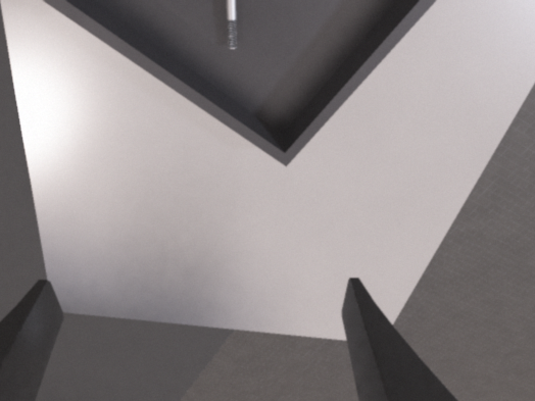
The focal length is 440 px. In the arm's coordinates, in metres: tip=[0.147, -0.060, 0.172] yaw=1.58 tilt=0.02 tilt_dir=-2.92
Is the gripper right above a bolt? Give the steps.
Bolt: at (231, 23)
Spot straight below the gripper: (226, 42)
Offset right in the image ~ 0.003 m
Offset up in the image ~ 0.013 m
Image right, in the arm's axes = (cos(yaw), sin(yaw)) = (cos(1.58), sin(1.58)) = (-0.009, 1.000)
Image up, in the arm's axes = (-sin(yaw), cos(yaw)) = (-1.000, -0.009)
Move = offset right * image right + offset up * image up = 0.003 * (-0.009, 1.000) + 0.013 * (-1.000, -0.009) = (-0.013, 0.003) m
New position = tip + move = (0.147, -0.060) + (-0.013, 0.003) = (0.134, -0.057) m
Distance to move = sqrt((-0.013)**2 + 0.003**2) = 0.013 m
Lined up (within 0.02 m)? 0.013 < 0.02, so yes
